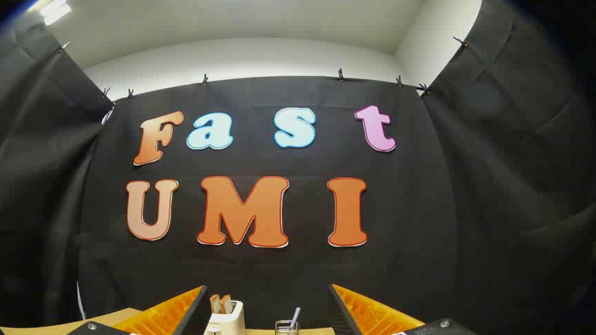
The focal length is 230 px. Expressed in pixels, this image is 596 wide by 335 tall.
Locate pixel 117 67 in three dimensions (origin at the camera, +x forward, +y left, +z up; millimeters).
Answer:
(1728, 1948, 1422)

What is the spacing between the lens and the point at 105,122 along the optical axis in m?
1.124

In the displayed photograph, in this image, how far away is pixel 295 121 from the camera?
41.87 inches

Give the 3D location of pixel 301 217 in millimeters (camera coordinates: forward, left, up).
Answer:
(825, -16, -209)

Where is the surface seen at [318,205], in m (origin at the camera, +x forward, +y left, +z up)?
(0.850, -0.079, -0.162)

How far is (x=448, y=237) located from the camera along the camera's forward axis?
795 millimetres

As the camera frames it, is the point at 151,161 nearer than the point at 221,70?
Yes

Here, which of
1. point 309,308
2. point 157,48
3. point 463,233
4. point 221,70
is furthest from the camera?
point 157,48

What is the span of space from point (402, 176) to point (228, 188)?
29.26 inches

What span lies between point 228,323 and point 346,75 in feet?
6.002

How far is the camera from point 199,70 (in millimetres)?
1599

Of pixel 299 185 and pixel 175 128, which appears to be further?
pixel 175 128

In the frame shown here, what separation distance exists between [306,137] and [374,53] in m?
1.753

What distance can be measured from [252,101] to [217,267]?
3.057ft

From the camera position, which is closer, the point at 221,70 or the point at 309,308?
the point at 309,308

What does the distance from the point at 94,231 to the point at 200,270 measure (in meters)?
0.669

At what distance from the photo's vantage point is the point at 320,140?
101.2 centimetres

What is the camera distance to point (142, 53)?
184.9 centimetres

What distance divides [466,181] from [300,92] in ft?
3.233

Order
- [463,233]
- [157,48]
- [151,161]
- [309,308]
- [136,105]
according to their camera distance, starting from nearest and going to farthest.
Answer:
[309,308], [463,233], [151,161], [136,105], [157,48]

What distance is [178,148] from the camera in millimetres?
993

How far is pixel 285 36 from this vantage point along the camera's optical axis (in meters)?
2.025

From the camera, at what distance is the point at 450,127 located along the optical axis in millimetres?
1011
